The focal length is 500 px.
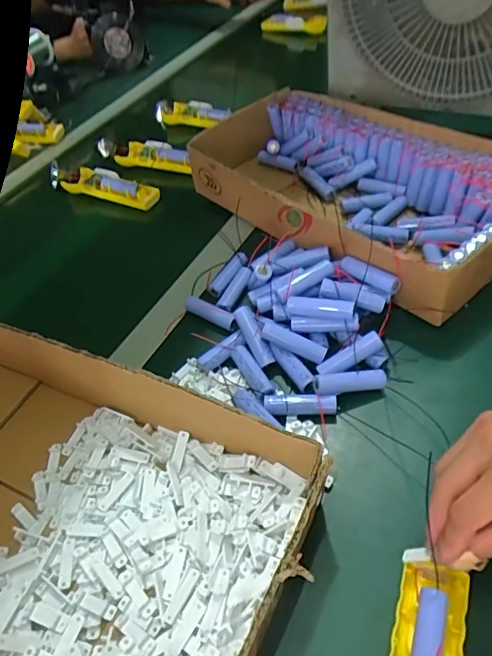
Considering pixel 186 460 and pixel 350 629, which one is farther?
pixel 186 460

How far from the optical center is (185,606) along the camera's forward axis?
1.109 ft

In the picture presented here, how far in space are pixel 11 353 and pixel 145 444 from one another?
177 mm

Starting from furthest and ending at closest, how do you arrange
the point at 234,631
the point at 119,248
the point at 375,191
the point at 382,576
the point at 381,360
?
the point at 119,248 > the point at 375,191 > the point at 381,360 > the point at 382,576 > the point at 234,631

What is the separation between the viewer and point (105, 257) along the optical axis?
0.805 m

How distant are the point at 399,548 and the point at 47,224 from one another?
734 millimetres

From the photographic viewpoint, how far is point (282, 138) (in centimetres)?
74.8

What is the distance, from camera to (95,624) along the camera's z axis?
34.9 centimetres

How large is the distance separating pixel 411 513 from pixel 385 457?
4.9 cm

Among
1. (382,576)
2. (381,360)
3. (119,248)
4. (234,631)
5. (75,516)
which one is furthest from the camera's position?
(119,248)

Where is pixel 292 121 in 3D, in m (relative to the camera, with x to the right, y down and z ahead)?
(0.068, -0.302, 0.727)

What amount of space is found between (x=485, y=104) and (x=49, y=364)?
655 millimetres

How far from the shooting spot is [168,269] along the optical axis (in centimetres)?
77.8

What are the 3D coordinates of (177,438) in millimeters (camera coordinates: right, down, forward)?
(-59, 96, 431)

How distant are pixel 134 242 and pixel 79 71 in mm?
597

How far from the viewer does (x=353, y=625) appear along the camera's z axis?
345 millimetres

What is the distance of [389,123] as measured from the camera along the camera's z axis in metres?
0.656

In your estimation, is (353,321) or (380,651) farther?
(353,321)

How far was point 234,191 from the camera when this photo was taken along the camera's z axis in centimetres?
63.7

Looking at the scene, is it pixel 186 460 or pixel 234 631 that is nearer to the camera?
pixel 234 631

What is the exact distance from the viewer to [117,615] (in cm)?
34.8

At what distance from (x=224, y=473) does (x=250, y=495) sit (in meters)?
0.028

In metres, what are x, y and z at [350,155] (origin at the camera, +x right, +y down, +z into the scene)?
(0.139, -0.229, 0.659)
